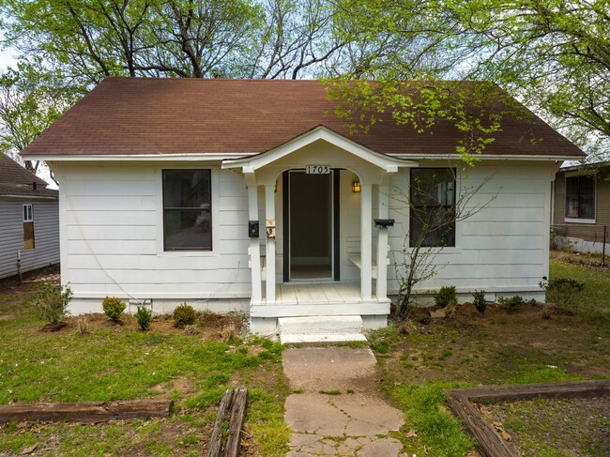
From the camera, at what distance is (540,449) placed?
3414 mm

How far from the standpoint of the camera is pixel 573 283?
7.75m

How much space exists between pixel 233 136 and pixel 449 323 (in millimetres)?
5146

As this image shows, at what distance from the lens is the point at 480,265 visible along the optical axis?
8.06 meters

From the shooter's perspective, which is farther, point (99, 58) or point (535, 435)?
point (99, 58)

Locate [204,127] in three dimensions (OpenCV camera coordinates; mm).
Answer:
(-1970, -1979, 8156)

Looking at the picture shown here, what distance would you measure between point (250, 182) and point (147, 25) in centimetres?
1379

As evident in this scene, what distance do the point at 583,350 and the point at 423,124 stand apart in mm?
4897

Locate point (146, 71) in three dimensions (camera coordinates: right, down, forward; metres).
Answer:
(-7.25, -7.19, 19.16)

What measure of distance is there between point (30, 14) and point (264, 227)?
13.2 meters

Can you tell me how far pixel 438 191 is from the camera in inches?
317

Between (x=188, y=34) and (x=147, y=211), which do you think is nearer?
(x=147, y=211)

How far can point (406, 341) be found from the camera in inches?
247

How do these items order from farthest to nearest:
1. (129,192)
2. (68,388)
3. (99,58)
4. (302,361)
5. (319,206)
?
(99,58) > (319,206) > (129,192) > (302,361) > (68,388)

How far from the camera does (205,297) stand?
25.5 feet

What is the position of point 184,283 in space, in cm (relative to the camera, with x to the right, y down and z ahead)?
(-224, 103, 775)

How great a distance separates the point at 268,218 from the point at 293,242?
2.88m

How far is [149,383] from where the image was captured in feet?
15.6

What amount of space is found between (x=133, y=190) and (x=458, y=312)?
6.30 m

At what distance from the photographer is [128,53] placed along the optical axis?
54.5ft

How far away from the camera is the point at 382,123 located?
28.2 feet

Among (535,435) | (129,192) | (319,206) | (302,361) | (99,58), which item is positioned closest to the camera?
(535,435)

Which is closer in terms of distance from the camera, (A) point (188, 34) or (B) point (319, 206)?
(B) point (319, 206)
